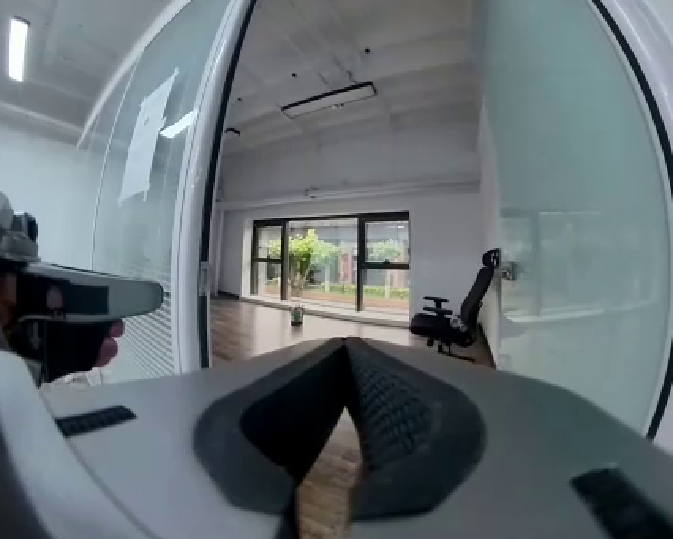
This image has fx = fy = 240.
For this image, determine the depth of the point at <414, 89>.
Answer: Around 104.2 inches
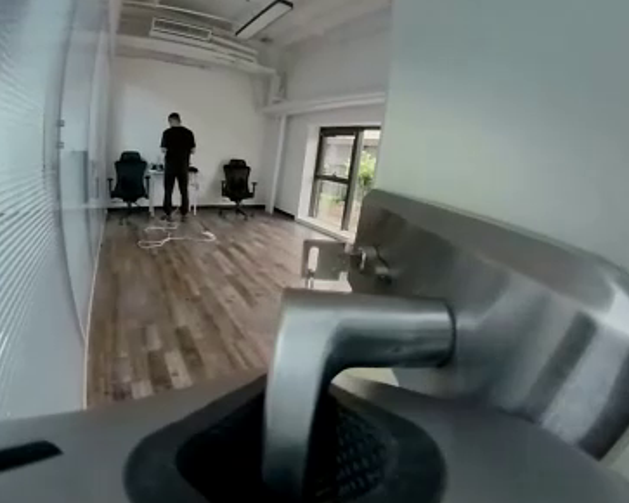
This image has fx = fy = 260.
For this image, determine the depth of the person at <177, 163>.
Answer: Around 144.1 inches
